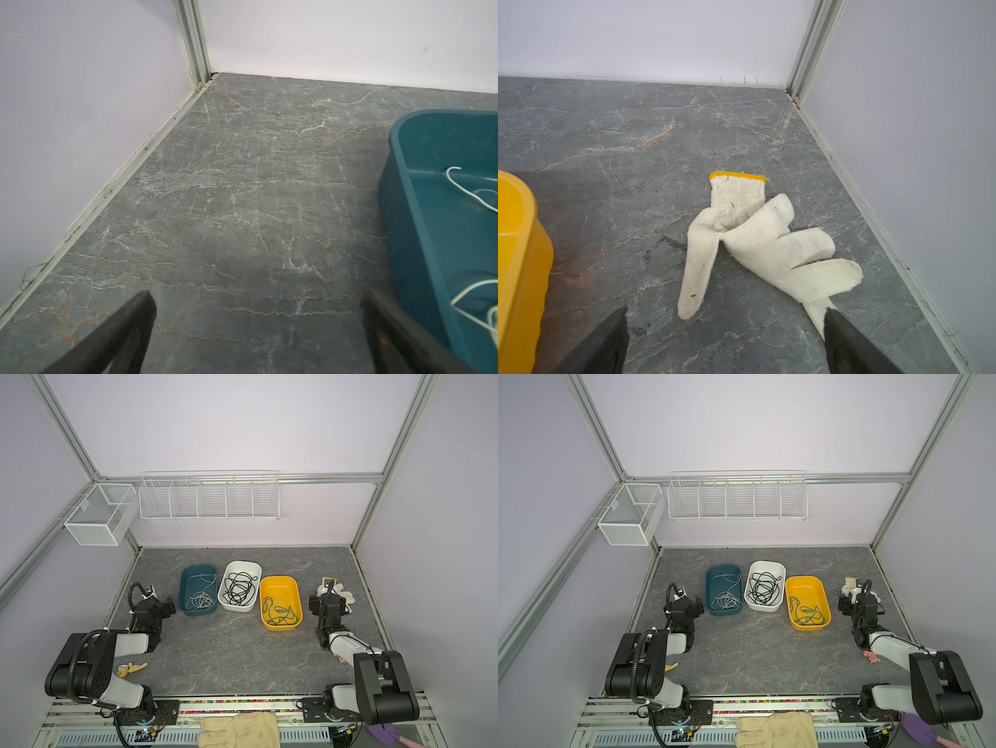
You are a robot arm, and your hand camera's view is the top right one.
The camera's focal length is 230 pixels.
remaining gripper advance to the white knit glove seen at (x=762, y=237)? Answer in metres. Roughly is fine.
~0.11 metres
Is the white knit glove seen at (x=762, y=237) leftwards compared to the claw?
No
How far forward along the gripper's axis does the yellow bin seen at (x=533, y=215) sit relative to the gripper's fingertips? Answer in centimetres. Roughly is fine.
~6 centimetres
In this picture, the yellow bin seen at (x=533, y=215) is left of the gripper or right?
Left
